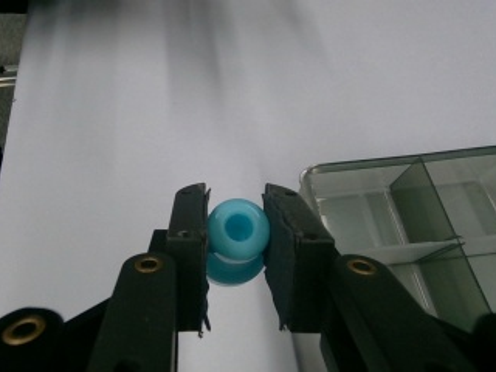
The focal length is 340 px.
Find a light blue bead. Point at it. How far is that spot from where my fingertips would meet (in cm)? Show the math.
Where the fingertips would meet: at (227, 205), depth: about 11.2 cm
Light blue bead: at (239, 227), depth: about 8.5 cm
Forward = object depth - fingertip depth = 8.5 - 11.2 = -2.7 cm
Right of the fingertips: about 0.1 cm
Down from the fingertips: about 0.4 cm
Total distance = sqrt(forward^2 + right^2 + down^2) = sqrt((-2.7)^2 + 0.1^2 + 0.4^2) = 2.7 cm
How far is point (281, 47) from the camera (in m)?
0.282
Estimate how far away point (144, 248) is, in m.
0.209
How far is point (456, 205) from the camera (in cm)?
21.3
